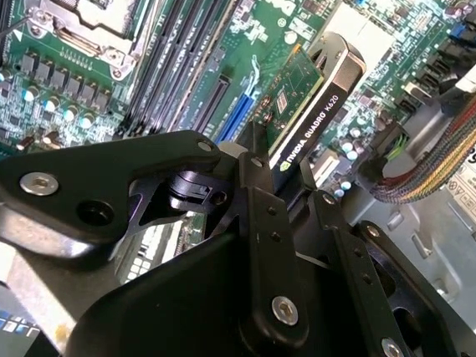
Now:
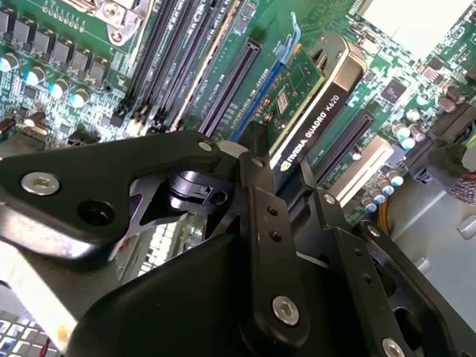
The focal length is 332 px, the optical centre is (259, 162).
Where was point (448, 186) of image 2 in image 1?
[368, 189]
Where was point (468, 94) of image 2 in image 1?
[398, 116]
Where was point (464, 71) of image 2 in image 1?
[392, 98]
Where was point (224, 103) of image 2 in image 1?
[203, 123]
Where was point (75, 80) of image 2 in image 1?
[84, 106]
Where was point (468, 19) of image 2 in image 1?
[390, 60]
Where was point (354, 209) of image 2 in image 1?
hidden
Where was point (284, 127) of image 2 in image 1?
moved
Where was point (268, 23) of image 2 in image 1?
[236, 63]
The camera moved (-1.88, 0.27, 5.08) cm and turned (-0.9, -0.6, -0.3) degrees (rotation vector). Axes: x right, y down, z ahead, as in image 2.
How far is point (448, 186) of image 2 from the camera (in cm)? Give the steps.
In image 1: (368, 189)
Lens distortion: small
With the camera's turn undone = (368, 189) rotated by (0.9, 0.6, 0.3) degrees = (372, 184)
Disparity in x = 372 - 448 = -76 px
Pixels from centre = 372 - 259 = 113 px
Depth = (focal length × move right - pixels from centre × move ahead) / disparity = (332 × (-1.88) - 113 × 5.08) / (-76) = (-624.16 - 574.04) / (-76) = -1198.2 / (-76) = 15.8 cm
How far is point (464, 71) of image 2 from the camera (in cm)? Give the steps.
In image 1: (392, 98)
Lens distortion: small
With the camera's turn undone = (392, 98) rotated by (0.9, 0.6, 0.3) degrees = (397, 93)
Disparity in x = 397 - 464 = -67 px
Pixels from centre = 397 - 259 = 138 px
Depth = (focal length × move right - pixels from centre × move ahead) / disparity = (332 × (-1.88) - 138 × 5.08) / (-67) = (-624.16 - 701.04) / (-67) = -1325.2 / (-67) = 19.8 cm
